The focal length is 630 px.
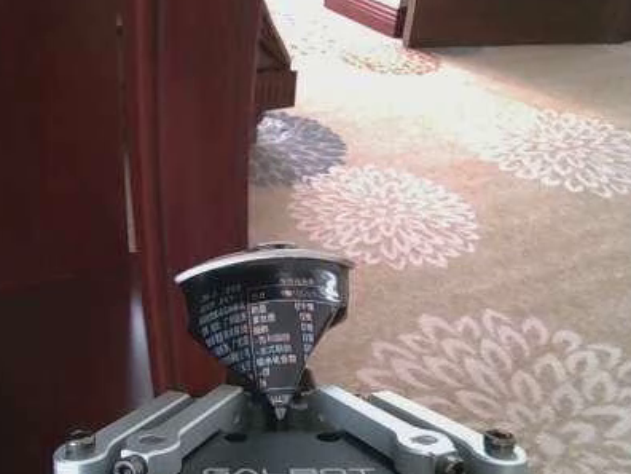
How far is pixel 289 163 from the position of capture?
47.80 inches

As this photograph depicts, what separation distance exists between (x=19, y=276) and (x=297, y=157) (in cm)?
64.9

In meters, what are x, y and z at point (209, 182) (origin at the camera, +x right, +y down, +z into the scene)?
(-0.063, -0.032, 0.367)

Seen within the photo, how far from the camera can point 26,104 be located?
2.045 feet

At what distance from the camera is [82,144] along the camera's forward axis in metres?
0.68

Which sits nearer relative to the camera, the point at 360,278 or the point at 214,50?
the point at 214,50

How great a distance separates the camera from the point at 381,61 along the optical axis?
1.78 m

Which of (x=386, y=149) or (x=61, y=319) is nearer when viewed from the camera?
(x=61, y=319)

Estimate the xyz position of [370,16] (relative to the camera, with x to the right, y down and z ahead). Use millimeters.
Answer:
(174, -711, 2038)

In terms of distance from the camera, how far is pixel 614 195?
1252 mm

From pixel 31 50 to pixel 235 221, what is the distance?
367 mm

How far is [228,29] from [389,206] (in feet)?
2.69

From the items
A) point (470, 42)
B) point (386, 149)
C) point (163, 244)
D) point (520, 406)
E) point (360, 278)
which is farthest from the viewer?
point (470, 42)

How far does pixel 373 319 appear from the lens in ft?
2.83

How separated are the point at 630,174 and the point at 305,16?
1.19 metres

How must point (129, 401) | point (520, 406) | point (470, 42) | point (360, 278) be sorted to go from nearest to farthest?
point (129, 401)
point (520, 406)
point (360, 278)
point (470, 42)

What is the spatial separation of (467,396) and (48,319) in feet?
1.65

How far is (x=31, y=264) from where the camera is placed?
2.321 ft

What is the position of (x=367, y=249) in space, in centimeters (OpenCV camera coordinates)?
(7.9, 2.0, 100.1)

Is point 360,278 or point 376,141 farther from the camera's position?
point 376,141

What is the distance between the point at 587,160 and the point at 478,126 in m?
0.23

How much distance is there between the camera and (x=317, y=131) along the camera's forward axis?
1350 mm

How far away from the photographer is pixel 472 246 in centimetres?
104.4
